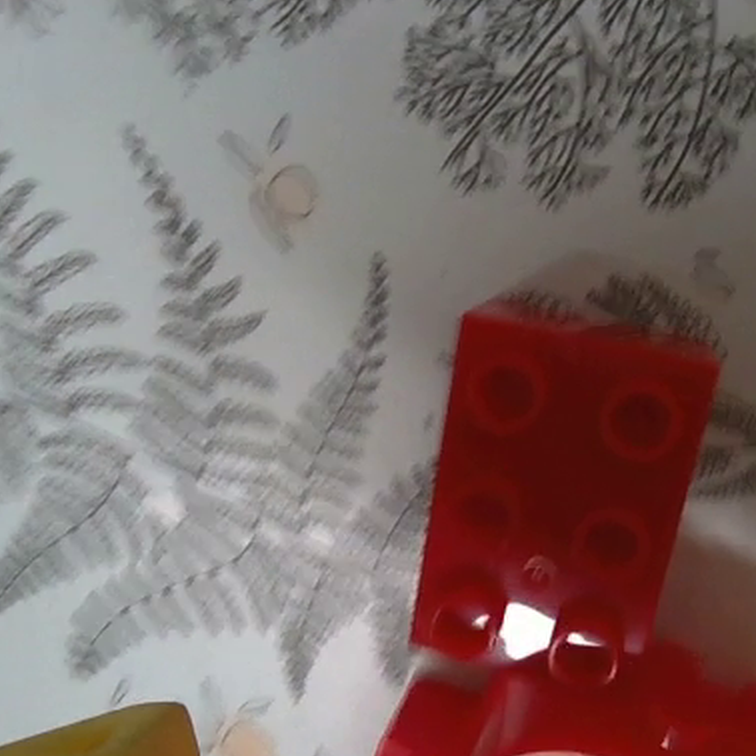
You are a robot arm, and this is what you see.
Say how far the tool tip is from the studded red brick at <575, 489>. 1.2 in.
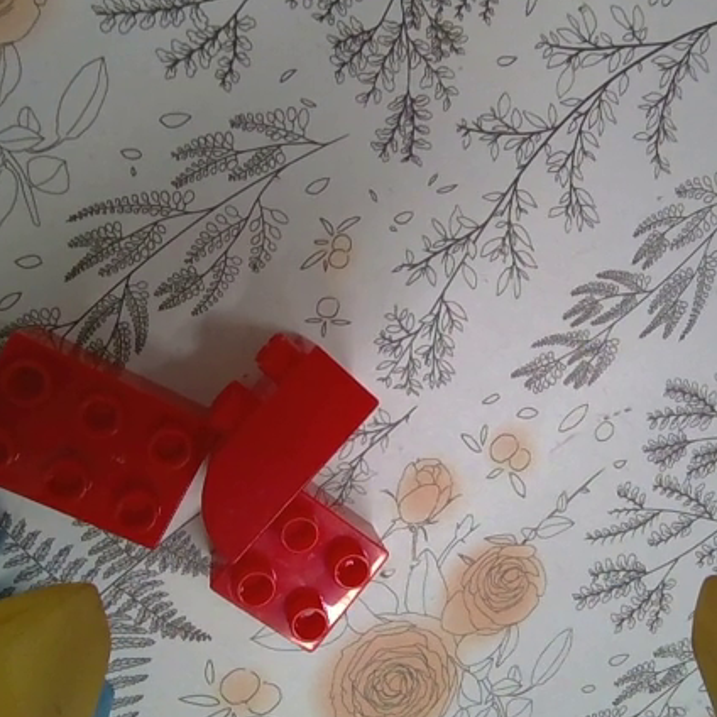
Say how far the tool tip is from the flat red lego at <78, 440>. 3.4 in.
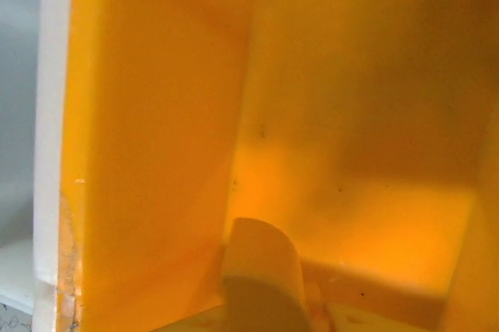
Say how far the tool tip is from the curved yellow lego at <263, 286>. 1.1 in.
